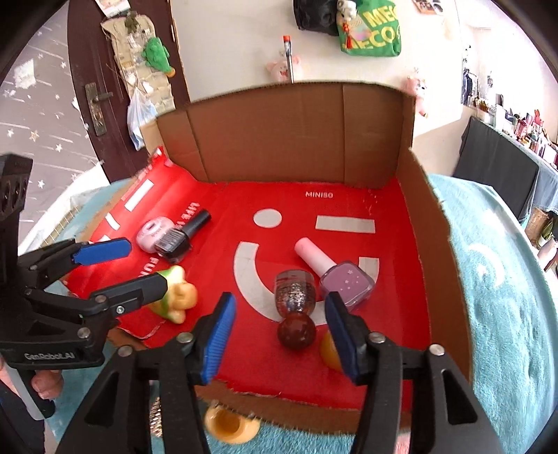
Operator: So how far away from us is the surface at (x=325, y=210) in this picture?
Robot: 24.7 cm
Operator: Who's closer to the camera, the surface at (x=427, y=332) or the surface at (x=255, y=202)?
Robot: The surface at (x=427, y=332)
Operator: Which of these two is further from the camera: the surface at (x=180, y=209), the surface at (x=209, y=392)?
Robot: The surface at (x=180, y=209)
